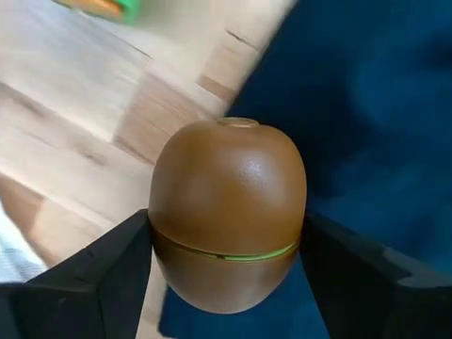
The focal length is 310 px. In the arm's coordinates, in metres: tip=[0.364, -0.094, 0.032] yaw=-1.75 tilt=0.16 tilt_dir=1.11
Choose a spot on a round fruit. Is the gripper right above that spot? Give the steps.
Round fruit: at (228, 227)
Where the gripper would land: (229, 222)
Gap right in the image ~ 0.001 m
Gap up in the image ~ 0.010 m
Image right, in the arm's axes = (cos(yaw), sin(yaw)) = (cos(-1.75), sin(-1.75)) = (-0.178, -0.984)
Image up, in the arm's axes = (-sin(yaw), cos(yaw)) = (0.984, -0.178)
Move = gap right * image right + gap up * image up = 0.001 * (-0.178, -0.984) + 0.010 * (0.984, -0.178) = (0.010, -0.003) m
Goal = tip + move = (0.364, -0.094) + (0.010, -0.003) = (0.374, -0.097) m
Distance to move = sqrt(0.010**2 + (-0.003)**2) = 0.010 m
Lined up (within 0.02 m)? 0.010 < 0.02, so yes
